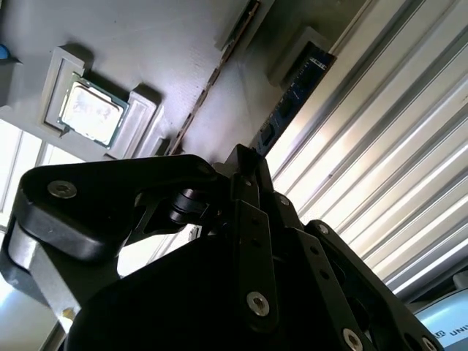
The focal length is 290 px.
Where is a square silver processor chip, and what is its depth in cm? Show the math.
Position in the image: (91, 113)
Edge pixels: (67, 101), (118, 126)
Apparent span = √((118 - 67)² + (126 - 101)²) = 57 px
Real span ≈ 3.4 cm
Depth = focal length × real span / apparent span = 290 × 3.4 / 57 = 17.3 cm
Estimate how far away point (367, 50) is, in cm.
17.6
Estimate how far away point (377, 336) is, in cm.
8.2
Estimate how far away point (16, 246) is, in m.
0.072
